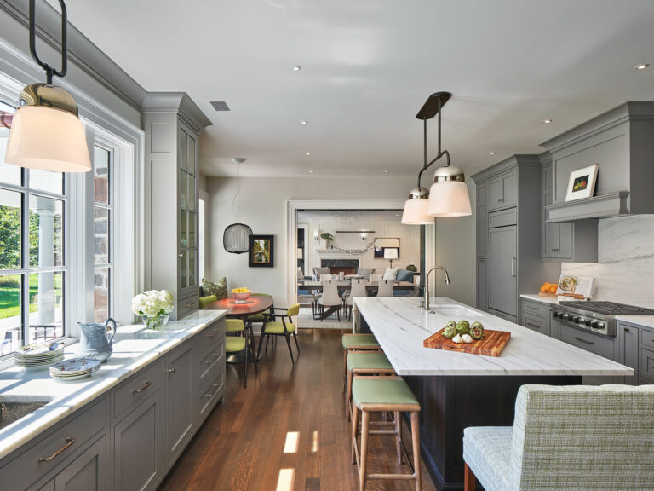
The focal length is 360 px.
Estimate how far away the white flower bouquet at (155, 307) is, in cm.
245.1
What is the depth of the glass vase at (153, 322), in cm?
248.4
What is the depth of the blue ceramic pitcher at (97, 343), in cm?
180.7
